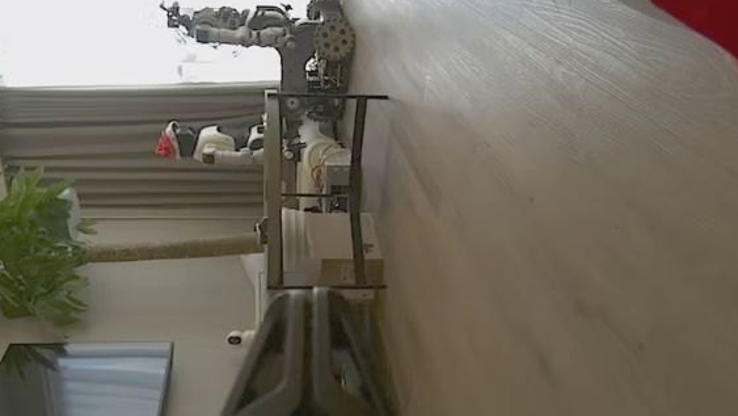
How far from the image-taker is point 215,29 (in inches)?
136.31

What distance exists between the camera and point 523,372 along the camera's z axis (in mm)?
1316

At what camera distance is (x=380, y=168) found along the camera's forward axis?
111.62 inches

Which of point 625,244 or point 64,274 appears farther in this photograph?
point 64,274

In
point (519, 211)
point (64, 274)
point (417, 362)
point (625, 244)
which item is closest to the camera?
point (625, 244)

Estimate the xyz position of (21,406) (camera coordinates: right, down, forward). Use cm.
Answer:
(-148.7, 85.4, 269.5)

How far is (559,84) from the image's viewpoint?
3.694ft

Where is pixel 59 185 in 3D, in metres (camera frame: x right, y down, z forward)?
(-1.849, -0.128, 3.788)

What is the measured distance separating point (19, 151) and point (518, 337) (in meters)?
3.842

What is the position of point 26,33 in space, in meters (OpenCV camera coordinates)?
(-2.174, -1.107, 3.997)

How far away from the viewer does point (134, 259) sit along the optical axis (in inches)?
127.83

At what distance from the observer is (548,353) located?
1.197 m

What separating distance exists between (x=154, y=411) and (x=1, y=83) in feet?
8.639

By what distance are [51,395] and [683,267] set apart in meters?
2.707

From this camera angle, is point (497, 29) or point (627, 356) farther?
point (497, 29)

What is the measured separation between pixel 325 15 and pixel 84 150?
1814 mm

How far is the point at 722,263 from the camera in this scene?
0.742 meters

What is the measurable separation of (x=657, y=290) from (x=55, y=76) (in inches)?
163.41

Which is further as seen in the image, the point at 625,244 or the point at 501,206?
the point at 501,206

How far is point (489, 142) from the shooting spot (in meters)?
1.473

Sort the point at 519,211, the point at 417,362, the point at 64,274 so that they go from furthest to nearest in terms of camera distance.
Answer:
1. the point at 64,274
2. the point at 417,362
3. the point at 519,211

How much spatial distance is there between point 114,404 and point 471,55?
6.809 feet

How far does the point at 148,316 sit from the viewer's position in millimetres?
3276
